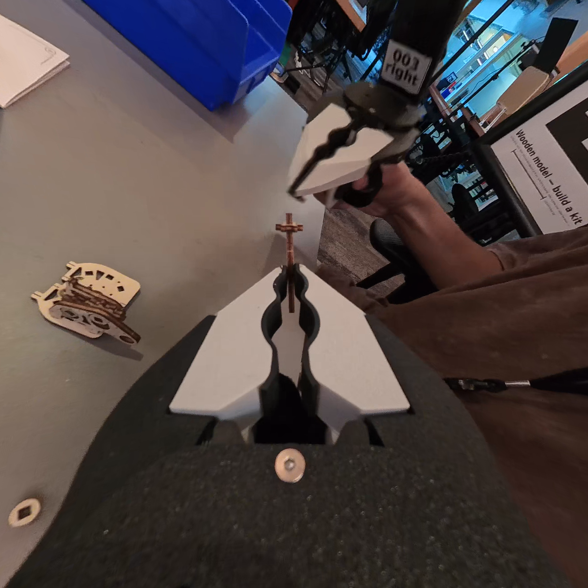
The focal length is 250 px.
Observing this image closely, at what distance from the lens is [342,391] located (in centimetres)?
6.8

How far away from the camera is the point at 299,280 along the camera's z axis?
122 mm

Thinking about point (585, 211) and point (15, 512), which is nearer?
point (15, 512)

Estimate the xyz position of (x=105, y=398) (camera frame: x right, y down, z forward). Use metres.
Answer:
(-0.107, 0.059, 0.140)

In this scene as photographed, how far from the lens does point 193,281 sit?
202 mm

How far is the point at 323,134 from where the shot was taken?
0.192 metres

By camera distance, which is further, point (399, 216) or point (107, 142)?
point (399, 216)

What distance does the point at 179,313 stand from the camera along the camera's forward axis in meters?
0.184

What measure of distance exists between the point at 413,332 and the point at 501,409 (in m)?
0.110

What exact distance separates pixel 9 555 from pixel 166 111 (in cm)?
34.5

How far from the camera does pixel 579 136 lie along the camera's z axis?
0.368m

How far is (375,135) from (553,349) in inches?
8.95

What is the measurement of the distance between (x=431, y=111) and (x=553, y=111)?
9.947 feet

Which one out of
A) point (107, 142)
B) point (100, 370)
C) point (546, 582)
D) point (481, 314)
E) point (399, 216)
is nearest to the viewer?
point (546, 582)

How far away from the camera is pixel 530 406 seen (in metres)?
0.188

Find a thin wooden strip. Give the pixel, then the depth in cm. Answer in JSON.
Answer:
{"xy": [288, 254], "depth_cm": 14.0}

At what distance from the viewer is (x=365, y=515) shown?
4.3 centimetres

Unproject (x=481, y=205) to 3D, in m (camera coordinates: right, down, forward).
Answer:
(2.410, -1.133, 3.164)
